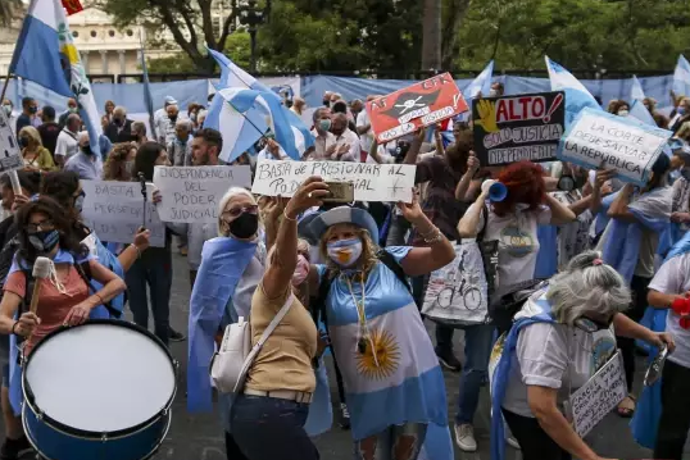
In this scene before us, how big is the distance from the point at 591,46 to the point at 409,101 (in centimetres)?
3369

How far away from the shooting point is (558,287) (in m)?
3.16

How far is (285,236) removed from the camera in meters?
2.71

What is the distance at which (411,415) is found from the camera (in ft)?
11.7

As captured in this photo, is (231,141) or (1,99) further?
(231,141)

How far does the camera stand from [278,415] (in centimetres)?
282

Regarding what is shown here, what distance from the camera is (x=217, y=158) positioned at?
256 inches

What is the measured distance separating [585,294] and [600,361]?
0.47m

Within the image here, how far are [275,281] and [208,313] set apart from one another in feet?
4.52

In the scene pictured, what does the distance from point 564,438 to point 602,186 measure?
3308 millimetres

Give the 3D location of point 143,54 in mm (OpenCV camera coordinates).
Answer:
(-2750, -2378, 9922)

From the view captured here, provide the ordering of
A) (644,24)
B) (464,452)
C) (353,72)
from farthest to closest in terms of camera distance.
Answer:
1. (644,24)
2. (353,72)
3. (464,452)

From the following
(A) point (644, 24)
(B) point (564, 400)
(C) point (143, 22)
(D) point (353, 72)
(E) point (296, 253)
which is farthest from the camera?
(A) point (644, 24)

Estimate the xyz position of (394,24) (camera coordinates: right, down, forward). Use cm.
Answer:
(175, -756, 2764)

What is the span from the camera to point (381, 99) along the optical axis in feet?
23.6

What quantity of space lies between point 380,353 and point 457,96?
4004 mm

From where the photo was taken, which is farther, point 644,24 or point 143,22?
point 644,24

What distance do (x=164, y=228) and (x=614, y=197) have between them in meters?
3.50

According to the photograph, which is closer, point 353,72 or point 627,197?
point 627,197

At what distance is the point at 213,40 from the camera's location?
3314 cm

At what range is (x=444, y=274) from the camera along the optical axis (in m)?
4.81

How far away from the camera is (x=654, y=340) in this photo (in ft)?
11.6

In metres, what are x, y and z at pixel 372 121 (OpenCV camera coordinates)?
(0.23, -0.99, 6.79)
